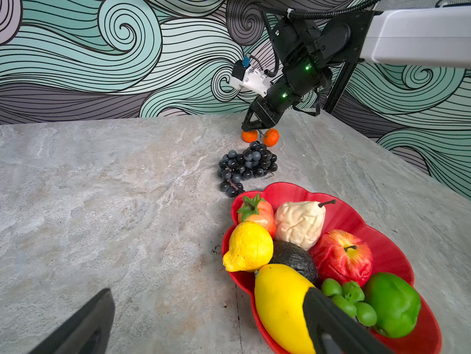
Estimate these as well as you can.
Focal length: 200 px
From the hand camera's perspective, the red scalloped fruit bowl located at (423, 342) is offset from the gripper centerline by fifteen centimetres down.
The TCP must translate sideways to align with the red scalloped fruit bowl located at (423, 342), by twenty-two centimetres right.
To bring the tool in line with the small red fruit located at (343, 257), nudge it right.
For the lemon located at (248, 255) versus the dark avocado located at (290, 255), the item nearer the tool tip is the lemon.
Along the gripper's pointing direction, the small red fruit located at (343, 257) lies ahead of the fingertips by eleven centimetres.
Along where the gripper points, the separation between its tips and the red scalloped fruit bowl located at (423, 342) is five centimetres.
